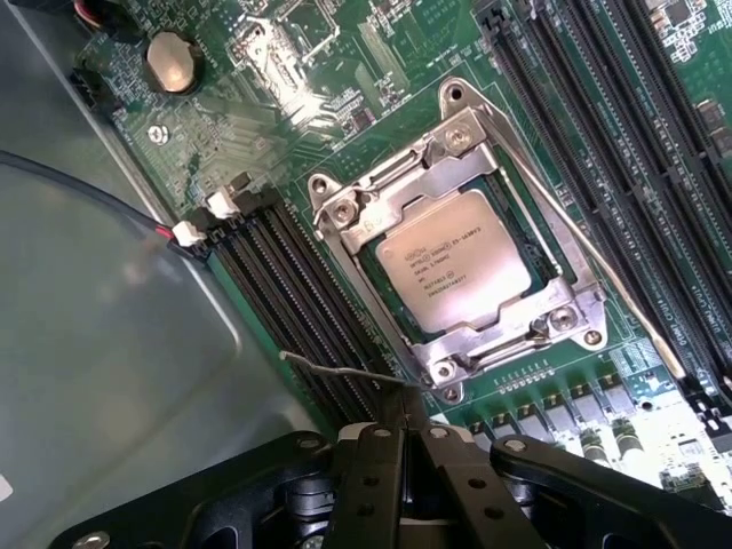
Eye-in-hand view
Determine whether the cpu is narrower than 2 centimetres. Answer: no
Please report the distance between the lens and the green motherboard. [cm] Number only. Answer: 16.0
What is the distance between the camera and the cpu? [cm] Number only. Answer: 15.4
